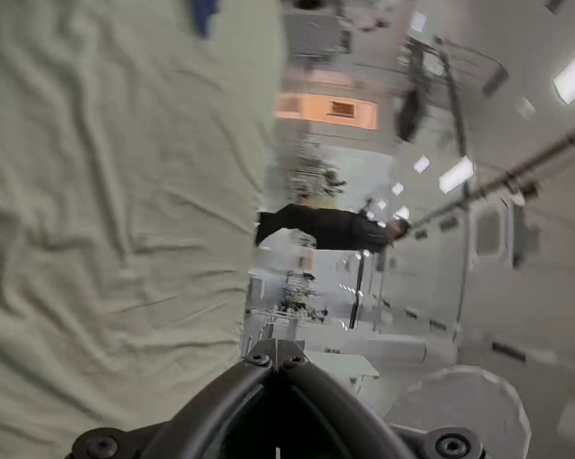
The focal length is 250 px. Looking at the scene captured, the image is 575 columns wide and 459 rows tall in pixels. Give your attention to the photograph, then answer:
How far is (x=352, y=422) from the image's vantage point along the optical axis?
58 mm

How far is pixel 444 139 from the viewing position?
594.7 cm

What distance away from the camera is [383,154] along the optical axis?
6.745 m

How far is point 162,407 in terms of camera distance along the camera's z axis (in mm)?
440

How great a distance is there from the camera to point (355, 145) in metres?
6.670
